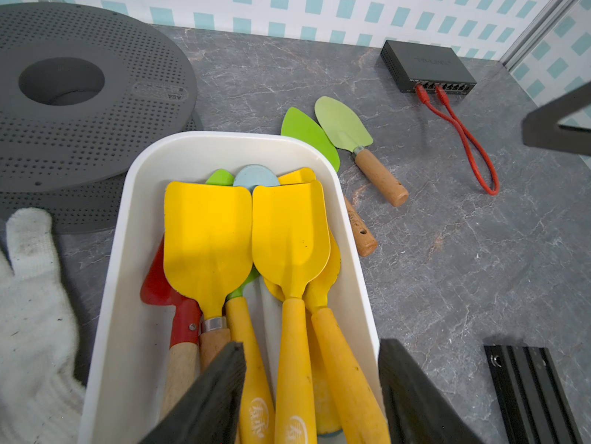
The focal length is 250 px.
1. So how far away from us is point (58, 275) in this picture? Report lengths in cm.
It's about 20.1 centimeters away.
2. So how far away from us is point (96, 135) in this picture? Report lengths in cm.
It's about 19.0 centimeters away.
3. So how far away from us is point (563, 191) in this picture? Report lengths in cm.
It's about 39.6 centimeters away.
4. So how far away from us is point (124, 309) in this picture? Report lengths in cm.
It's about 15.8 centimeters away.
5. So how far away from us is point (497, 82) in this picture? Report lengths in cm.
It's about 51.6 centimeters away.
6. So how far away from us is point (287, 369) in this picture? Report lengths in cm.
It's about 16.4 centimeters away.
